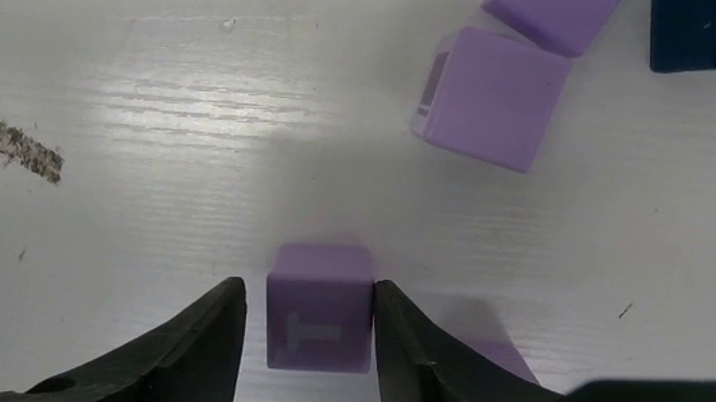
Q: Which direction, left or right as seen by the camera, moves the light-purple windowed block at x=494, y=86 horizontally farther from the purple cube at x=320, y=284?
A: Right.
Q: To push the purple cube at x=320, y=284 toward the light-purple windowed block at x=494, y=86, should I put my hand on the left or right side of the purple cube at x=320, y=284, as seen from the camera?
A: Left.
